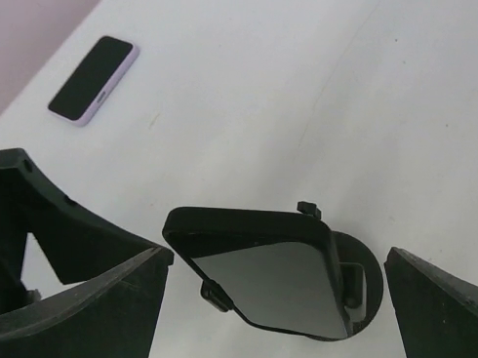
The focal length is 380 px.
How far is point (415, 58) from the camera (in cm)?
48.0
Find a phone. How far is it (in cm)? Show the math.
Pixel: (103, 66)
Endpoints: (64, 118), (122, 40)
Span in the image = √((122 - 64)² + (118 - 40)²) = 97 px
Actual span ≈ 14.7 cm
Depth = focal length · actual span / span in the image = 380 · 14.7 / 97 = 57.6 cm
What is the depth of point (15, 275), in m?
0.198
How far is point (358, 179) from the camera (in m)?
0.435
